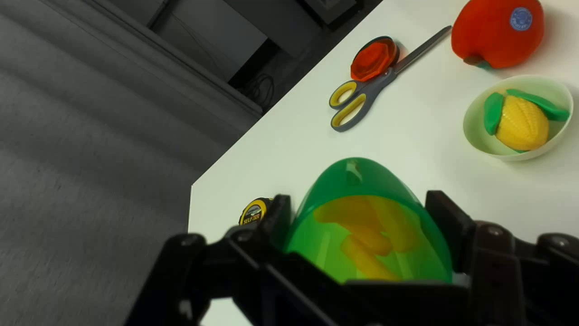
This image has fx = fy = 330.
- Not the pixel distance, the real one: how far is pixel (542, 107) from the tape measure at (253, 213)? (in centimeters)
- ~34.9 cm.
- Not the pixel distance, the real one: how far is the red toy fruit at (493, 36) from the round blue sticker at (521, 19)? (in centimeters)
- ~2.5 cm.
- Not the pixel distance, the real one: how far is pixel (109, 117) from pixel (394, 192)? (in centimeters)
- ~149.5 cm.
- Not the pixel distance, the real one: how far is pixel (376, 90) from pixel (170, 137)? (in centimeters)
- ~125.4 cm.
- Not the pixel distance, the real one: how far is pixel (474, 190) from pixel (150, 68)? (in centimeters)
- ~178.2 cm.
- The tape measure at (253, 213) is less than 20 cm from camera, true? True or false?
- False.
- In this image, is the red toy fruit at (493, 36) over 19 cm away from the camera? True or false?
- True.
